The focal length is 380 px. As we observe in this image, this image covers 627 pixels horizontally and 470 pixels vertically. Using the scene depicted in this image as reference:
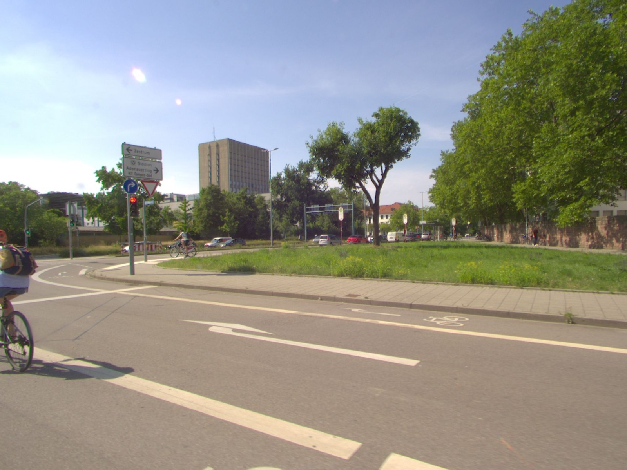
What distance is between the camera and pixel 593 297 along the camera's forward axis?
8836 millimetres

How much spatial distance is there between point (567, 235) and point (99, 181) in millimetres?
58358

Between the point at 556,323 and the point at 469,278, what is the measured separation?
3728mm

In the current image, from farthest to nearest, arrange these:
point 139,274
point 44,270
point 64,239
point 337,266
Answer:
point 64,239
point 139,274
point 337,266
point 44,270

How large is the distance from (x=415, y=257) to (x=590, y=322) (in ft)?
38.4

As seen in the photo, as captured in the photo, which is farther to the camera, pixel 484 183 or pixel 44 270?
pixel 484 183

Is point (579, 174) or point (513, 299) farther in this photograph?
point (579, 174)

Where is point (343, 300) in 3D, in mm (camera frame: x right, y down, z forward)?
(767, 1587, 9580)

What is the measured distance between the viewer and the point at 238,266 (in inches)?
624

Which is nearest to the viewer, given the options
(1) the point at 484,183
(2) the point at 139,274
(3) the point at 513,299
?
(3) the point at 513,299

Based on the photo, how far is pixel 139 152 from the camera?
52.9 ft

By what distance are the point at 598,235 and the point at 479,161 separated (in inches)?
470

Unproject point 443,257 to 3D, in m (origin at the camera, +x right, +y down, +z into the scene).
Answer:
(6.52, 1.11, 19.12)

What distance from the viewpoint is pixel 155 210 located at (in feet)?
196

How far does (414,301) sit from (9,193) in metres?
51.6

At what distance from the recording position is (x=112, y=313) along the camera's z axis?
8234 millimetres

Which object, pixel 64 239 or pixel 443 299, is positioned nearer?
pixel 443 299

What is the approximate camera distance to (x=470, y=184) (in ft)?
130

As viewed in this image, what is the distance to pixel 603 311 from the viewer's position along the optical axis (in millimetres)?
7457

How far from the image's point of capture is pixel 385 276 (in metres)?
12.3

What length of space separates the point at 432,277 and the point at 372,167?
63.4ft

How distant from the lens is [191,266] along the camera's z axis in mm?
17651

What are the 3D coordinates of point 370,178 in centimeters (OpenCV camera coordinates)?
(451, -428, 3034)
